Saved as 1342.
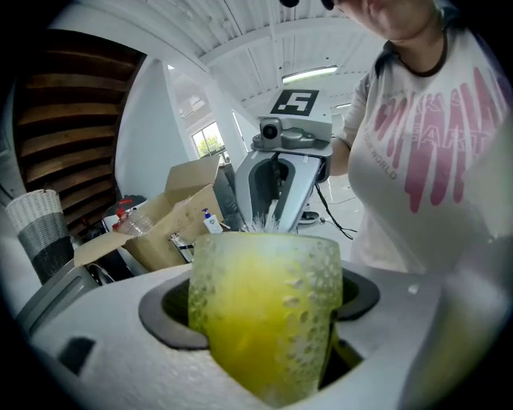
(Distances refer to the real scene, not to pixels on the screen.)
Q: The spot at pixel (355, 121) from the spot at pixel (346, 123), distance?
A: 3.3 centimeters
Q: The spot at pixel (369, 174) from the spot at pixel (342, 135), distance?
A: 20.1 centimeters
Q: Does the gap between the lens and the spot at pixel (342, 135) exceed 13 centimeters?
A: yes
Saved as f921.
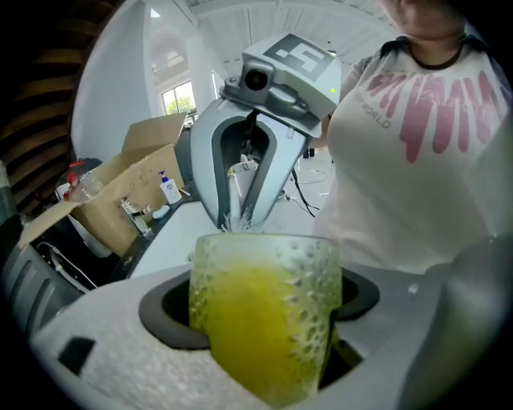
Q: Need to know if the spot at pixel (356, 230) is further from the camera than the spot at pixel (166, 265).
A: no
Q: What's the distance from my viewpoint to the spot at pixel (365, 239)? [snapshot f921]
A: 16.3 centimeters
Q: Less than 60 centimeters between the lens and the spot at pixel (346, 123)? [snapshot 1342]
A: yes
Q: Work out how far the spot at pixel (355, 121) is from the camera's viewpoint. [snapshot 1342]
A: 23.0 centimeters
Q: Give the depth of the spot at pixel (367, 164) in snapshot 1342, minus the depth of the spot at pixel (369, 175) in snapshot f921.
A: 3.2 centimeters
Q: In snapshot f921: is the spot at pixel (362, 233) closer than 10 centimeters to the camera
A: no
